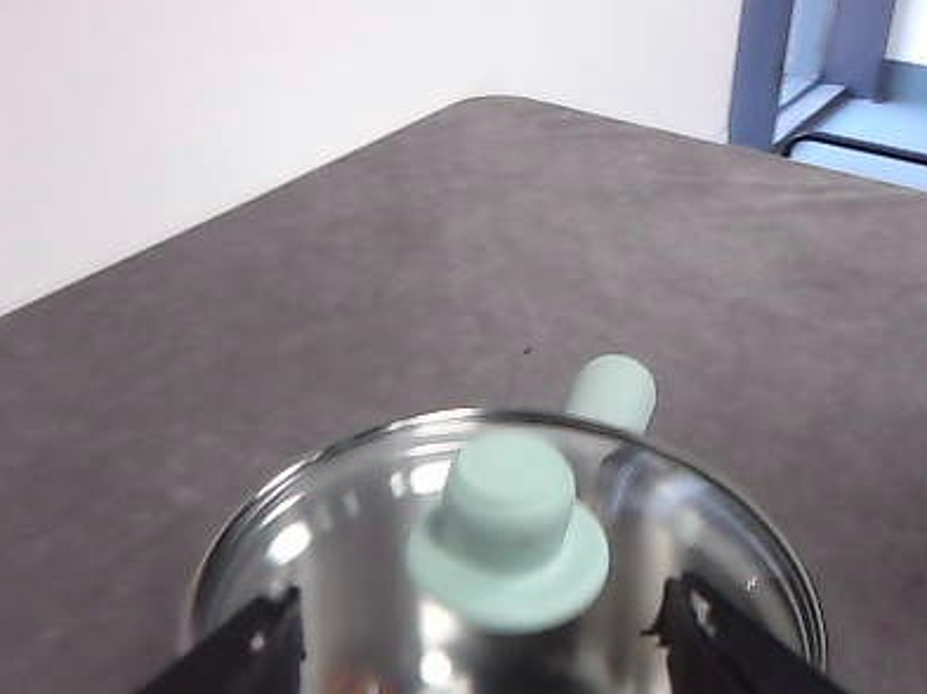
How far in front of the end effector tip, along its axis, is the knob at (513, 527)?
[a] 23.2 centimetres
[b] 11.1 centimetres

b

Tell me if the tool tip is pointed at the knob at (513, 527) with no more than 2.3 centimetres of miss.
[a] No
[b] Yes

a

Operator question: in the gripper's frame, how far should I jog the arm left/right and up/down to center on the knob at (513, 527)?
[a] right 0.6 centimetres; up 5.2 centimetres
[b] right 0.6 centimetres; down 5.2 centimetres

b

